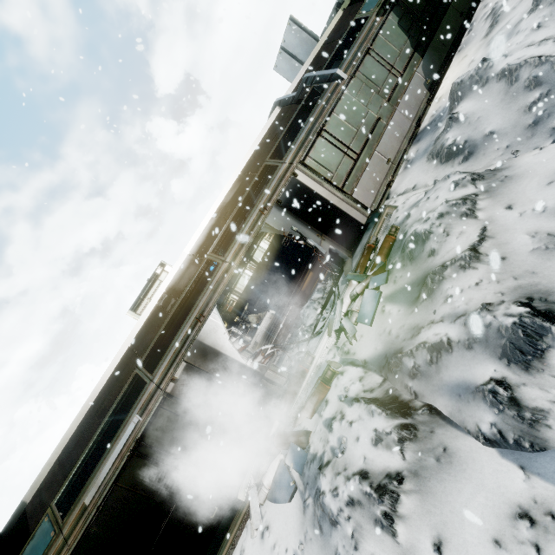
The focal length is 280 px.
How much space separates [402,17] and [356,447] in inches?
520

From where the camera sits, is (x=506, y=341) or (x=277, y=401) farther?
(x=277, y=401)

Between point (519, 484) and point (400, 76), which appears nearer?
point (519, 484)

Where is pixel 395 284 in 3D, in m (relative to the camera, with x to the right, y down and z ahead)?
(2.57, 0.16, 6.06)

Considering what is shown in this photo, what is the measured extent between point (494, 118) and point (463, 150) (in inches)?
31.0

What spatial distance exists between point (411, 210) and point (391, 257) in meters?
1.20

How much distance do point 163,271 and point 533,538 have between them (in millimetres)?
12405

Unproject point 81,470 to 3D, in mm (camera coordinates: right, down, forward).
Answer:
(-7465, 7333, 10547)

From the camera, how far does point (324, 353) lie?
22.5 feet

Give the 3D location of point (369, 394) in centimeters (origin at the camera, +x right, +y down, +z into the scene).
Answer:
(160, 202, 481)

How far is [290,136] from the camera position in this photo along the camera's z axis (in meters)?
15.5

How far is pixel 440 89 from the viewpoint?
9602mm

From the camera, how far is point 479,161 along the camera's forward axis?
627cm

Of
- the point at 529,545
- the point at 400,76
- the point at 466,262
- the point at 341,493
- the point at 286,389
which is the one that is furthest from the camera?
the point at 400,76

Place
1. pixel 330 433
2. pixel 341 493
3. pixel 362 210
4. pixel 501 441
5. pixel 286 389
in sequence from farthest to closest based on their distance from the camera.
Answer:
pixel 362 210
pixel 286 389
pixel 330 433
pixel 341 493
pixel 501 441

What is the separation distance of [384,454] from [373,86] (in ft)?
33.6

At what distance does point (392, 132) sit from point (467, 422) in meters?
8.67

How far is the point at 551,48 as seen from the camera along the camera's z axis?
5.61 m

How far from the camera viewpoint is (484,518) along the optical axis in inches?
115

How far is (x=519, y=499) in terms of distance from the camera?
9.32 ft

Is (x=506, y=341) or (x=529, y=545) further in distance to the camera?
(x=506, y=341)

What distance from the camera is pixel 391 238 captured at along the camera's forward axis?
21.8 ft

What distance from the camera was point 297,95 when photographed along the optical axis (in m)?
10.6
